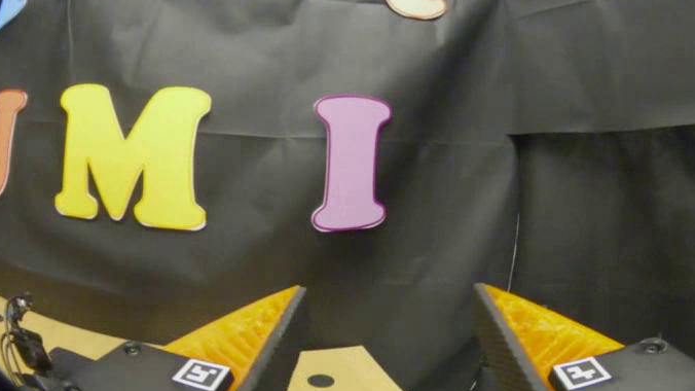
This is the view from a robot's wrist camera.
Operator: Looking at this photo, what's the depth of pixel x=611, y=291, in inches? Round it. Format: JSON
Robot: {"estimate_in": 20}
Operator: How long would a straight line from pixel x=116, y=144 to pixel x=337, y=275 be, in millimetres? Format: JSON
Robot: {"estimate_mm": 538}
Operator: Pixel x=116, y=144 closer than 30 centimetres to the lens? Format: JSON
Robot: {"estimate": false}
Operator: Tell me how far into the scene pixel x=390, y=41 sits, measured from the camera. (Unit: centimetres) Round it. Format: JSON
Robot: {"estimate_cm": 66}
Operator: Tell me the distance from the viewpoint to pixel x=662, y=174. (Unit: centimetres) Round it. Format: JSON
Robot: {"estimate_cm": 40}
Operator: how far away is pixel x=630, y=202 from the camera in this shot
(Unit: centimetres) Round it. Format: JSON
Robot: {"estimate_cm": 48}
